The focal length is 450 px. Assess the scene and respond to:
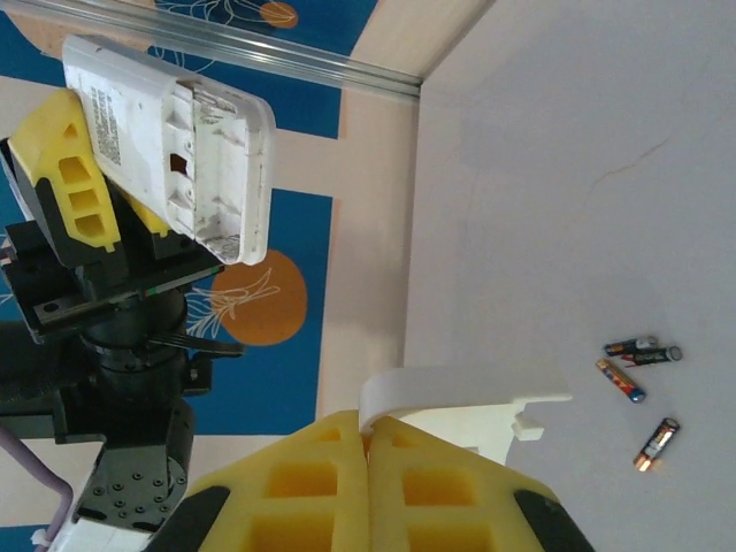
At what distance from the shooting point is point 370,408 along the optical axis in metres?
0.084

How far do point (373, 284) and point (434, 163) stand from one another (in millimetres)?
239

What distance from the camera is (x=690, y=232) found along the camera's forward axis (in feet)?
1.002

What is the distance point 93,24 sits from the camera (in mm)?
697

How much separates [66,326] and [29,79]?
0.648 meters

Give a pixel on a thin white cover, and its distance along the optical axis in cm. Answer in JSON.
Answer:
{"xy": [460, 405], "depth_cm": 8.6}

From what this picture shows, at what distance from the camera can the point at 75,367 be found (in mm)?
265

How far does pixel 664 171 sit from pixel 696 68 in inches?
2.83

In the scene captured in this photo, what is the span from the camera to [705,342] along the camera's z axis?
28.9cm

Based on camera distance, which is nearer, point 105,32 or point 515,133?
point 515,133

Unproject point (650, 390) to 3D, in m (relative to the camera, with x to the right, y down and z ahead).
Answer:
(0.205, 0.082, 0.322)

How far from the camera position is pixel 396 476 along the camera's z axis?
67 mm

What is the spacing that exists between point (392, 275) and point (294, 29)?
0.451 m

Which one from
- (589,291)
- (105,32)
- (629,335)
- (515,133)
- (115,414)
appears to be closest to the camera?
(115,414)

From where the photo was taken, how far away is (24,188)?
0.187 metres

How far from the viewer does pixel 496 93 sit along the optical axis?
1.858 feet

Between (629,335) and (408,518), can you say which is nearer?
(408,518)

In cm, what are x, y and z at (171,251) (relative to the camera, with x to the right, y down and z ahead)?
(-9.7, -1.2, 22.4)
